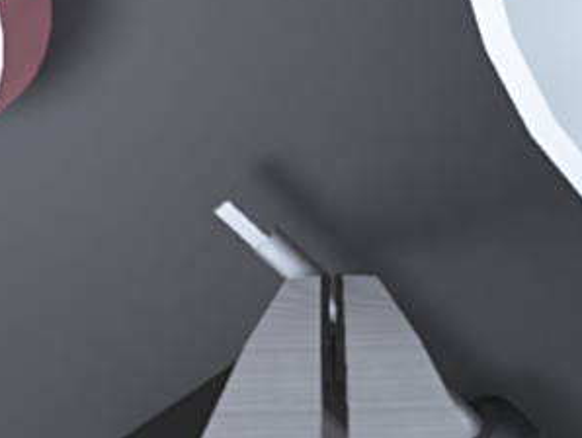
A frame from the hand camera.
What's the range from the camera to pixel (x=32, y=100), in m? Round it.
About 0.12 m.
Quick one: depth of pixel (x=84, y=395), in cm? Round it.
15 cm.
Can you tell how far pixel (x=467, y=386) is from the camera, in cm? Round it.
15 cm from the camera.
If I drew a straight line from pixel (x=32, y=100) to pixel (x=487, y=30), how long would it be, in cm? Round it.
My estimate is 8 cm.
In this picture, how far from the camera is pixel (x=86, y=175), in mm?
Roughly 127 mm.
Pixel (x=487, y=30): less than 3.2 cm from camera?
nope
